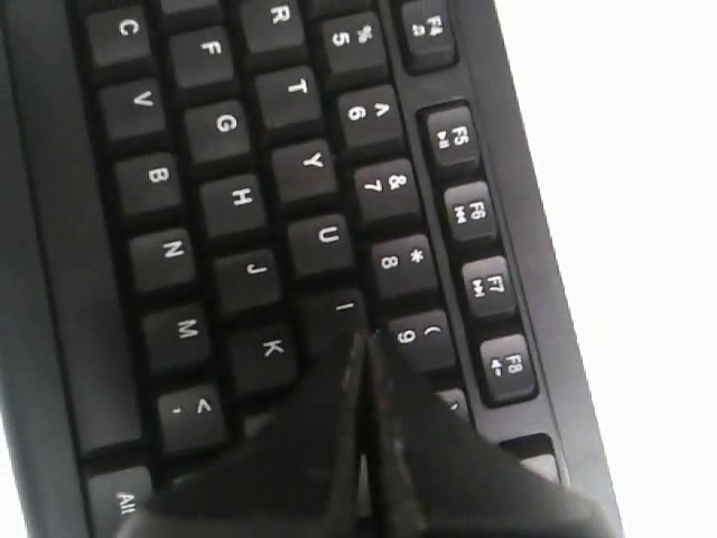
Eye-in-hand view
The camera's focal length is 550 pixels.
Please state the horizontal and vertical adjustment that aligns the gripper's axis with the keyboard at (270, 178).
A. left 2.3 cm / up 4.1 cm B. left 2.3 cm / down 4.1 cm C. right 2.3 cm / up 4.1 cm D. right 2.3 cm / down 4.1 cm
A.
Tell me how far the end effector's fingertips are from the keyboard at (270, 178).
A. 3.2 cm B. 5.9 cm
B.
